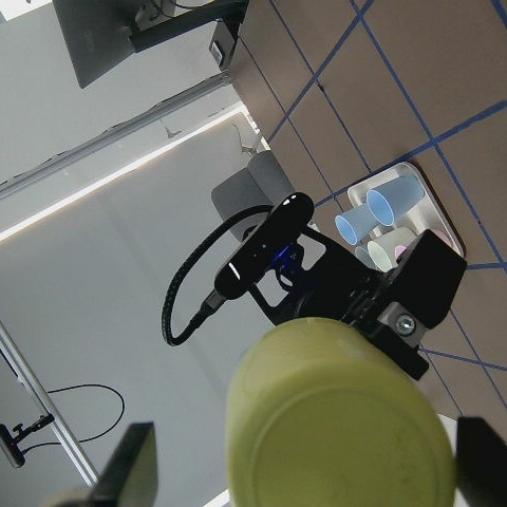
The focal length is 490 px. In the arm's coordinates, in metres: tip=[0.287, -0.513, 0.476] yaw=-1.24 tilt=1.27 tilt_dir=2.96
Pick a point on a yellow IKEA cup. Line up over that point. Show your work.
Yellow IKEA cup: pixel (332, 427)
Going straight down, the gripper lands at: (303, 430)
Offset right in the picture ≈ 0.006 m
Offset up in the picture ≈ 0.019 m
Picture right, in the arm's axes = (cos(yaw), sin(yaw)) = (cos(-1.24), sin(-1.24)) = (0.325, -0.946)
Picture up, in the arm's axes = (-sin(yaw), cos(yaw)) = (0.946, 0.325)
Move = offset right · picture right + offset up · picture up = 0.006 · (0.325, -0.946) + 0.019 · (0.946, 0.325) = (0.020, 0.000) m
Target = tip + move = (0.287, -0.513) + (0.020, 0.000) = (0.307, -0.513) m
Length of the move = √(0.020² + 0.000²) = 0.02000 m
Lined up already (within 0.02 m)? 0.02000 ≥ 0.02, so no
